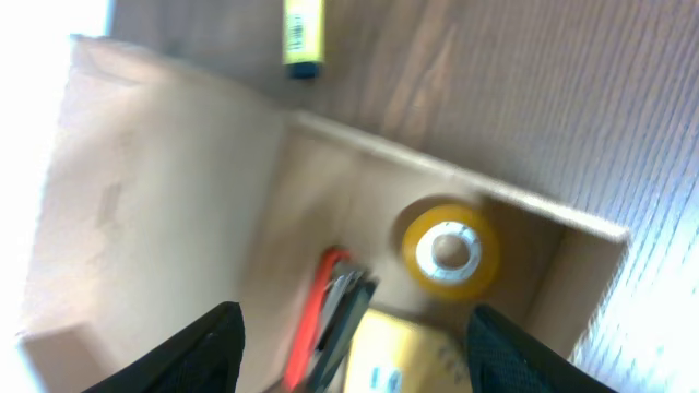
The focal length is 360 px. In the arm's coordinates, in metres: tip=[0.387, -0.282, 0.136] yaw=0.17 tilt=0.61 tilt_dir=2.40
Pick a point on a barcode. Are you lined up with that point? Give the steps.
Barcode: at (295, 18)
Where the gripper would land if lowered straight down: (435, 257)
Offset right in the image ~ -0.099 m
Offset up in the image ~ 0.165 m
Image right, in the arm's axes = (cos(yaw), sin(yaw)) = (cos(0.17), sin(0.17)) = (0.986, 0.169)
Image up, in the arm's axes = (-sin(yaw), cos(yaw)) = (-0.169, 0.986)
Move = offset right * image right + offset up * image up = -0.099 * (0.986, 0.169) + 0.165 * (-0.169, 0.986) = (-0.125, 0.146) m
New position = tip + move = (0.387, -0.282) + (-0.125, 0.146) = (0.262, -0.136) m
Distance to move = sqrt((-0.125)**2 + 0.146**2) = 0.192 m
Lined up (within 0.02 m)? 0.192 >= 0.02, so no
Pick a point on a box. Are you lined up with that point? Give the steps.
Box: at (210, 183)
Where the gripper would land if lowered straight down: (435, 257)
Offset right in the image ~ -0.098 m
Offset up in the image ~ 0.041 m
Image right, in the arm's axes = (cos(yaw), sin(yaw)) = (cos(0.17), sin(0.17)) = (0.986, 0.169)
Image up, in the arm's axes = (-sin(yaw), cos(yaw)) = (-0.169, 0.986)
Move = offset right * image right + offset up * image up = -0.098 * (0.986, 0.169) + 0.041 * (-0.169, 0.986) = (-0.104, 0.024) m
New position = tip + move = (0.387, -0.282) + (-0.104, 0.024) = (0.283, -0.258) m
Distance to move = sqrt((-0.104)**2 + 0.024**2) = 0.107 m
Lined up (within 0.02 m)? 0.107 >= 0.02, so no
